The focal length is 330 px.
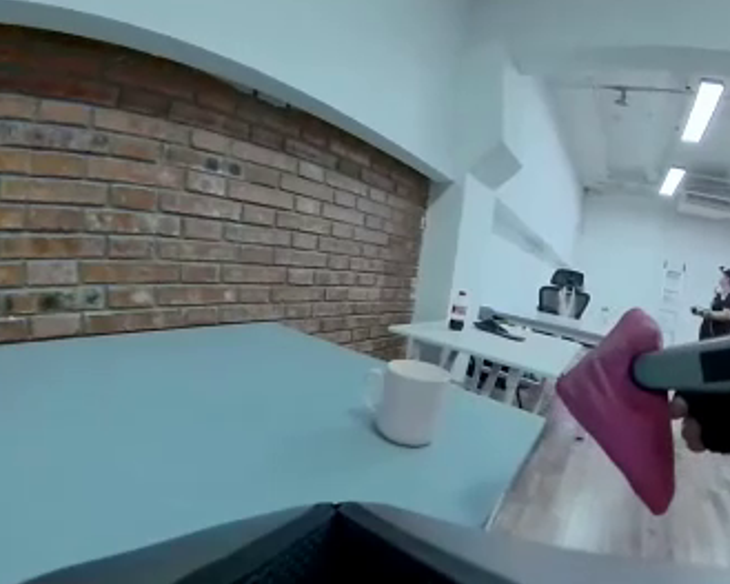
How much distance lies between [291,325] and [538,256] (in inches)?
132.96

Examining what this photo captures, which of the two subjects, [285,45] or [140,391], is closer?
[140,391]

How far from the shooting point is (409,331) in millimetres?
1154

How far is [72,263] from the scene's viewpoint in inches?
21.96

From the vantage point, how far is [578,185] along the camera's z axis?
425.2 centimetres

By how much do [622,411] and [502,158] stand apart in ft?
5.209

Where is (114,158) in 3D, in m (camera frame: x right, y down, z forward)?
(-0.538, -0.312, 0.602)

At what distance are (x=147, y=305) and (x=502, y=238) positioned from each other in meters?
2.556

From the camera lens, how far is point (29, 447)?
0.223 meters

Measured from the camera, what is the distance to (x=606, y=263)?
400.5cm

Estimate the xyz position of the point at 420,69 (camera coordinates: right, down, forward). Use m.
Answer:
(0.233, -0.878, 1.230)

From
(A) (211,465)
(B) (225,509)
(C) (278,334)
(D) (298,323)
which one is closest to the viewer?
(B) (225,509)

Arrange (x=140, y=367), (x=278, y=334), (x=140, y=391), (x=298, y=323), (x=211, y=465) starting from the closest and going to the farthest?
(x=211, y=465)
(x=140, y=391)
(x=140, y=367)
(x=278, y=334)
(x=298, y=323)

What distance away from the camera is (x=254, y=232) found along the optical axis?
92.3 cm

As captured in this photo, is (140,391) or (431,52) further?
(431,52)

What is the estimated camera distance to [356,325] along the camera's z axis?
1354mm

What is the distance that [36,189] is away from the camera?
1.585 ft

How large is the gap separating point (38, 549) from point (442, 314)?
158.1 cm

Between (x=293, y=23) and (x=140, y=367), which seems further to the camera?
(x=293, y=23)

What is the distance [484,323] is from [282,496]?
129.9cm

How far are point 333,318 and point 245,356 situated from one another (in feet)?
2.009

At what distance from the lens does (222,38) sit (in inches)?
24.92

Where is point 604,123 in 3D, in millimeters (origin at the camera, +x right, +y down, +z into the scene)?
(2652, -1896, 3218)
